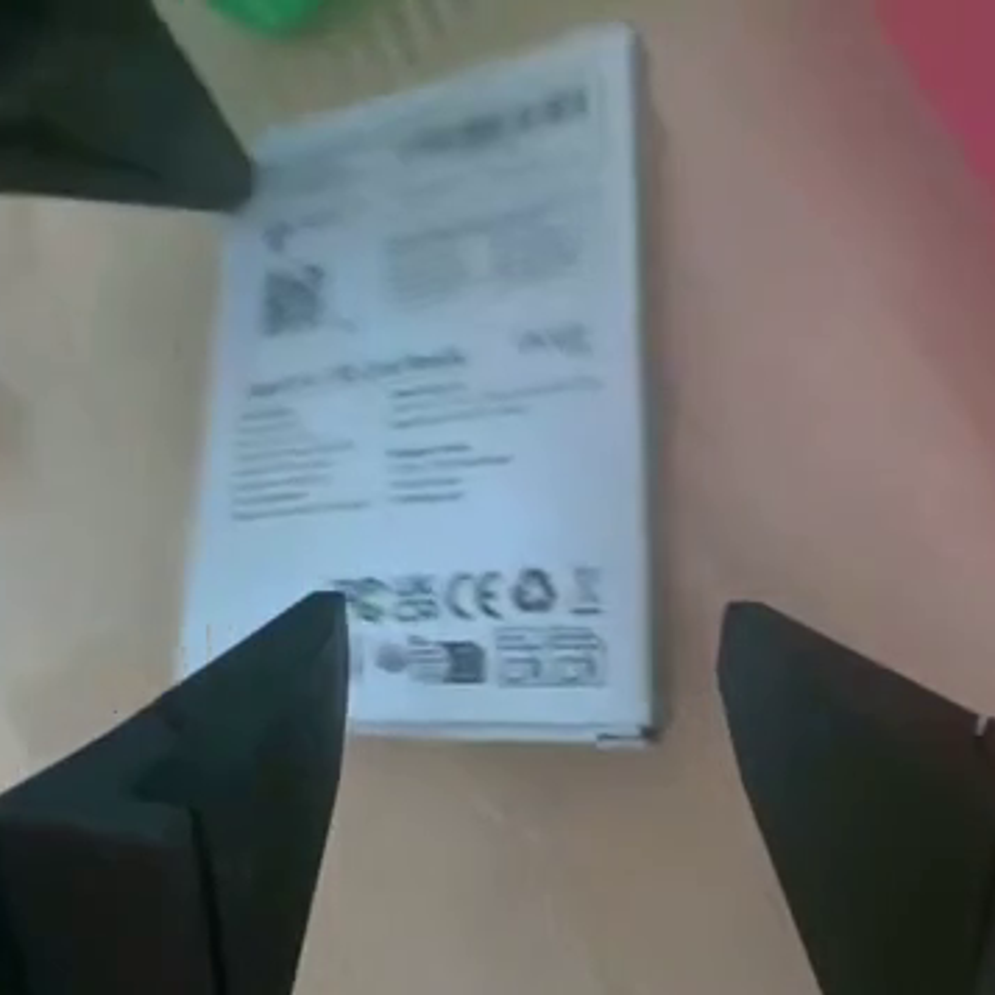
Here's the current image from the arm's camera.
(1) How long is the packet at (430, 363)?
Solution: about 11.4 centimetres
